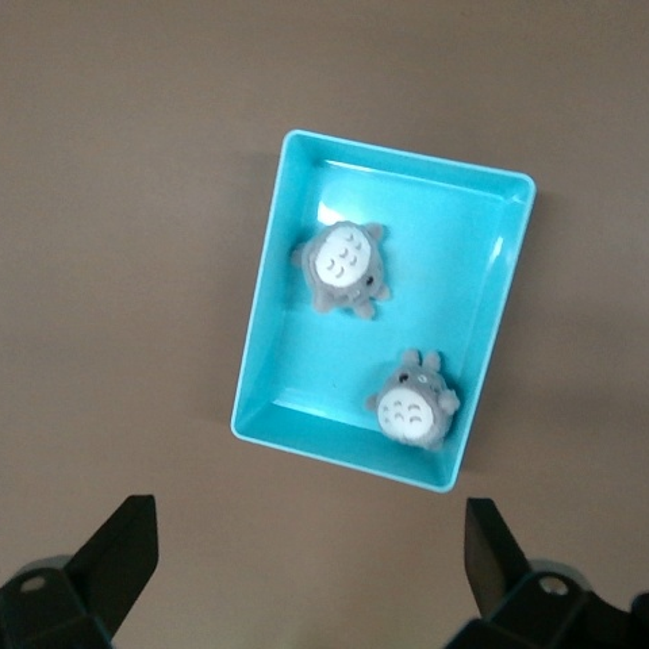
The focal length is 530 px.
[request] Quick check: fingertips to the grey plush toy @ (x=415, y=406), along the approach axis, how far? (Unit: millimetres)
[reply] Roughly 374 millimetres.
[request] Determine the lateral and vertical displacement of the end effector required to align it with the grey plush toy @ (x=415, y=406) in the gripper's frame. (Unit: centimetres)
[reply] Right 8.4 centimetres / down 4.9 centimetres.
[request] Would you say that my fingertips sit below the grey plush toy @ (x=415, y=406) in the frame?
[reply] Yes.
